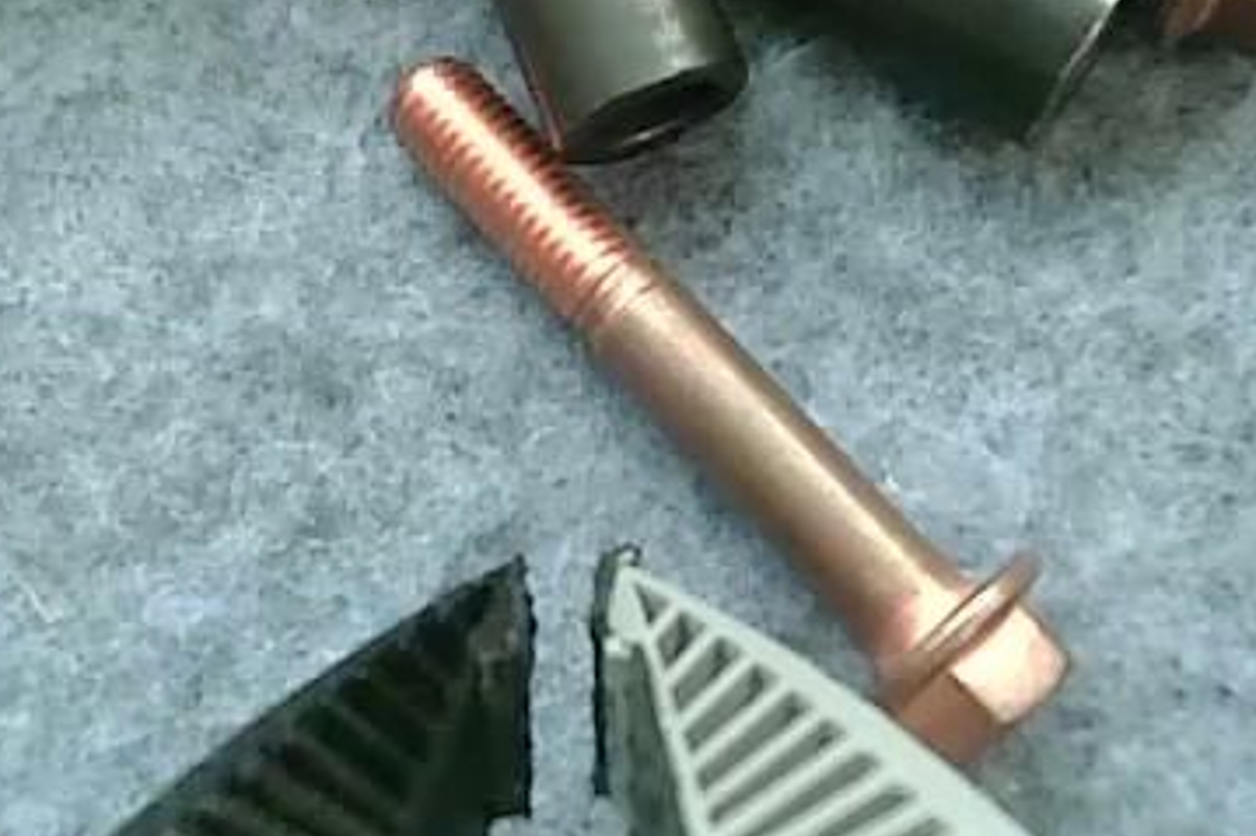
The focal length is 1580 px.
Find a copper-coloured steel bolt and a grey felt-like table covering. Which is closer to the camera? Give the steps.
Copper-coloured steel bolt: at (960, 648), depth: about 11.8 cm
Grey felt-like table covering: at (12, 369), depth: about 14.9 cm
Depths: 11.8 < 14.9
Closer to the camera: copper-coloured steel bolt
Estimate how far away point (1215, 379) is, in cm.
13.1
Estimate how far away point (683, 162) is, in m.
0.141
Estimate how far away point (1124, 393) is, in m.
0.132
